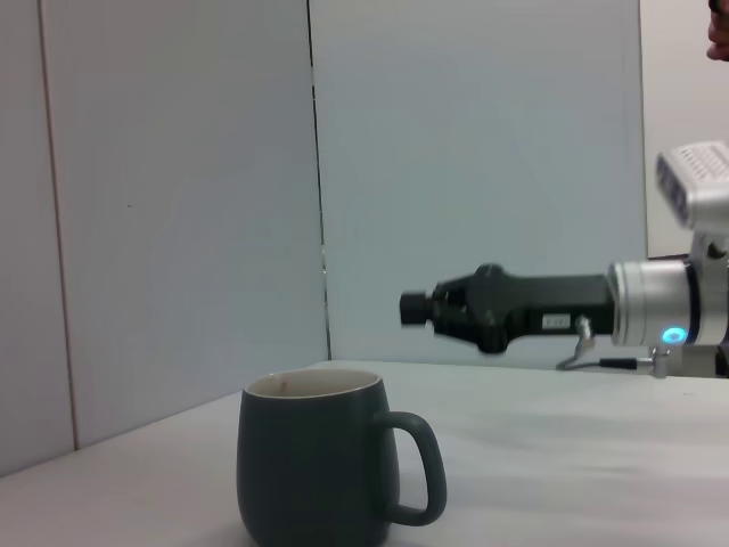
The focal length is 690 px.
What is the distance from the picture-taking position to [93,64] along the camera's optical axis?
598 mm

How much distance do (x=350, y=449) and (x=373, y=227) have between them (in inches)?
21.00

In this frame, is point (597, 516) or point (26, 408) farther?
point (26, 408)

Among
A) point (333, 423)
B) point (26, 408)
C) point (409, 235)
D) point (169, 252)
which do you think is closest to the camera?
point (333, 423)

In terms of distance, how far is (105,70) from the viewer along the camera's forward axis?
0.609 m

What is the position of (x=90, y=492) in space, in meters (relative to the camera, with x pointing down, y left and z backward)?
(0.152, 0.186, -0.491)

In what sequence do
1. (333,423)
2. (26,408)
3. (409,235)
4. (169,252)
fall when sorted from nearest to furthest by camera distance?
1. (333,423)
2. (26,408)
3. (169,252)
4. (409,235)

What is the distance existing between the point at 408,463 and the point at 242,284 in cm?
33.6

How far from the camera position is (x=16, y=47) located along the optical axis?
0.538m

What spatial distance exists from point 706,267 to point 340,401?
247mm

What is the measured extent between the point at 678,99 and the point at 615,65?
0.796 m

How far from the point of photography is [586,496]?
42.2 cm

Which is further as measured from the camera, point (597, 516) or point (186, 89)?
point (186, 89)

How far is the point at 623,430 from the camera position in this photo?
1.786ft

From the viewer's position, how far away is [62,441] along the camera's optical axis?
57.5 centimetres

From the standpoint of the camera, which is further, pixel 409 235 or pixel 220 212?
pixel 409 235

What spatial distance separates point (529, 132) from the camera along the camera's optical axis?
76.5cm

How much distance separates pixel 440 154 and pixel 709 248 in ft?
1.393

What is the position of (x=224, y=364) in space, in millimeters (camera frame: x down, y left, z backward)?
(94, 141, -743)

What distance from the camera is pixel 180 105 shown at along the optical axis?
68.5cm

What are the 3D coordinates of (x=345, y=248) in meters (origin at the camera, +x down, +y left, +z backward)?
(-0.036, 0.014, -0.894)

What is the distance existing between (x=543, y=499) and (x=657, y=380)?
0.331 metres

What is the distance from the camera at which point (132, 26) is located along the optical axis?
633 mm
